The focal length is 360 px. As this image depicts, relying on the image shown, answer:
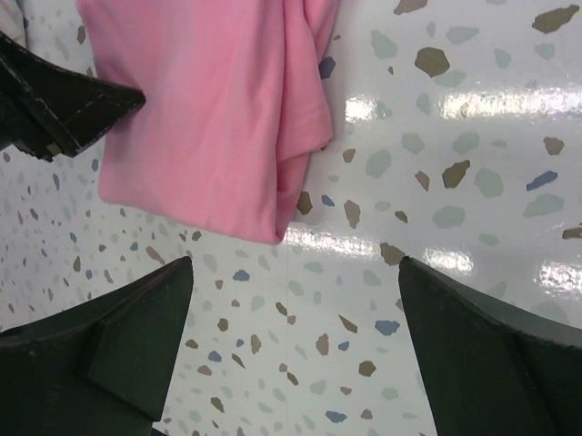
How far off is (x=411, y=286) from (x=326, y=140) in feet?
0.46

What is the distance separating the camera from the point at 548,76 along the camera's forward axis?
19.1 centimetres

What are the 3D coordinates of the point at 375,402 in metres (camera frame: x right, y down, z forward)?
(0.061, 0.143, 0.283)

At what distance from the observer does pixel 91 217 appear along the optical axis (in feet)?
1.39

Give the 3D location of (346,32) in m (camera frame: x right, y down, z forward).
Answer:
(0.033, -0.128, 0.238)

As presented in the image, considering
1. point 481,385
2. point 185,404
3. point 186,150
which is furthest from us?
point 185,404

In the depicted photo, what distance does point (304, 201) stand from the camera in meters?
0.28

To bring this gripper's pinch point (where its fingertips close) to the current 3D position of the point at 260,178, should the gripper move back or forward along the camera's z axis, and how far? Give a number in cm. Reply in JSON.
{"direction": "forward", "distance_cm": 9.1}

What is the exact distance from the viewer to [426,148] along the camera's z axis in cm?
22.8

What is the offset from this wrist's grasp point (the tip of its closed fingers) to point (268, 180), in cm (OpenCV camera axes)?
(-1.9, -4.7, 9.3)

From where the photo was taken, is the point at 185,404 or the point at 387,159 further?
the point at 185,404

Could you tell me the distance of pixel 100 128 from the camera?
290 mm

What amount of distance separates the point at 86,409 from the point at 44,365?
0.02 m

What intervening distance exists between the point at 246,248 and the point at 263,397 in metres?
0.15

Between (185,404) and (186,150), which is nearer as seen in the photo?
(186,150)

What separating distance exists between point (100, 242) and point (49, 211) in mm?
109

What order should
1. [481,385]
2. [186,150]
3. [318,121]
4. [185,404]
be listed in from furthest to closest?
[185,404] → [186,150] → [318,121] → [481,385]

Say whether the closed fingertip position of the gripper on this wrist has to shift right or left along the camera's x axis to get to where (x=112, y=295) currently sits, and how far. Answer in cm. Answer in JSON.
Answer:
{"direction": "left", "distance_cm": 5.1}

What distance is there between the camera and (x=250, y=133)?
0.778 feet

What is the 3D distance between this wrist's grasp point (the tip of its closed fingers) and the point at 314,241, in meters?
0.13

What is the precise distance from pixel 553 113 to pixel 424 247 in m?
0.10

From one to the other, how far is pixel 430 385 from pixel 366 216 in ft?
0.50

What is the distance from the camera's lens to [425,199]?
235 millimetres

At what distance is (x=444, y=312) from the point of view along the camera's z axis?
0.339ft

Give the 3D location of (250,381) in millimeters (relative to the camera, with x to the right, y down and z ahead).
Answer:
(-46, 154, 346)

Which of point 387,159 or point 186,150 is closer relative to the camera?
point 387,159

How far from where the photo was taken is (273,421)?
341 mm
